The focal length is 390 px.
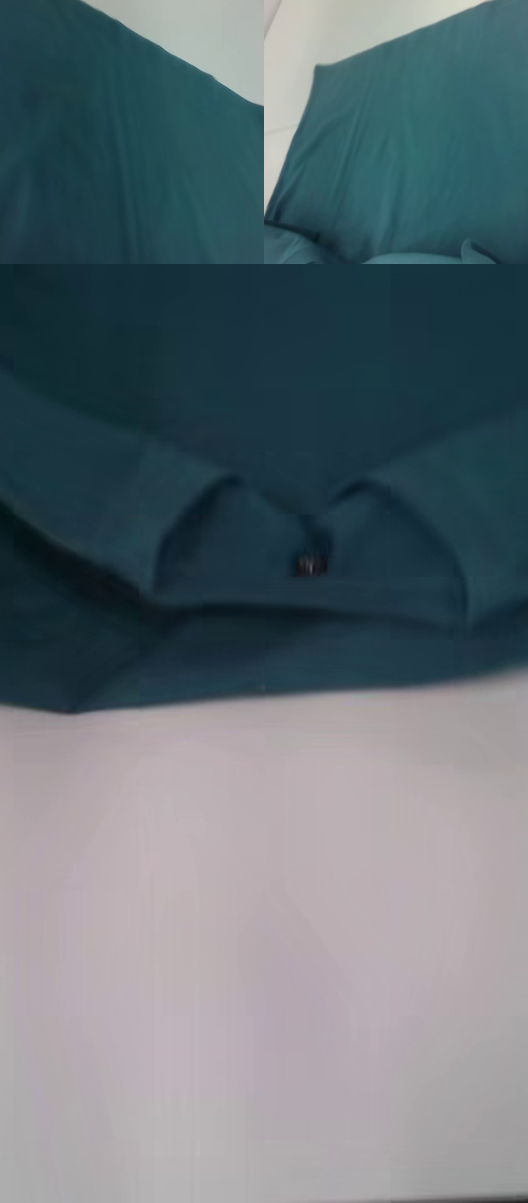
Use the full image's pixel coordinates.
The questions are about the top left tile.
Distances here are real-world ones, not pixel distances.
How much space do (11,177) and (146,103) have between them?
205 millimetres

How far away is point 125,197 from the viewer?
368mm

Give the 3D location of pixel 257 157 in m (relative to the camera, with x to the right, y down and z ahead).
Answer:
(0.186, 0.038, 0.590)

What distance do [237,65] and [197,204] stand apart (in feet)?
1.12

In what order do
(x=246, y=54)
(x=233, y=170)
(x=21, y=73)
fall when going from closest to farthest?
(x=21, y=73), (x=233, y=170), (x=246, y=54)

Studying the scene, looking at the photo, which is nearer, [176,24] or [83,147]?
[83,147]

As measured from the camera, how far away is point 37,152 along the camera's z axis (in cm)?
32.0

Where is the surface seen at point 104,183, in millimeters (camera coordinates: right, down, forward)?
(-25, 47, 357)

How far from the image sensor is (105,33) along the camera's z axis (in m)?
0.46

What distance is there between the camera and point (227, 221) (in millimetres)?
459

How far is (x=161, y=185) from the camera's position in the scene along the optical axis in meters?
0.41

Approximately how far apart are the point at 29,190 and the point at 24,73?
0.352 feet

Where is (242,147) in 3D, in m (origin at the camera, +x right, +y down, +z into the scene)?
(0.158, 0.021, 0.570)

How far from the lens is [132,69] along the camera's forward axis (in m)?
0.47

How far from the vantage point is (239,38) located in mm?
758

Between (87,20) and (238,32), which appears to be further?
(238,32)

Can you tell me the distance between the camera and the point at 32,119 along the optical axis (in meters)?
0.33

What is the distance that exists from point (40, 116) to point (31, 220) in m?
0.09

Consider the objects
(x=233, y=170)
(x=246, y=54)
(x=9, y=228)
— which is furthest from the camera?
(x=246, y=54)

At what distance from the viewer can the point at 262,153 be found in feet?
1.98

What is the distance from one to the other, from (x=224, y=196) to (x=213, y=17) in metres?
0.37

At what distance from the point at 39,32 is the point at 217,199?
0.889ft

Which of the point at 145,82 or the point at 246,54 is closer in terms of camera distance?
the point at 145,82
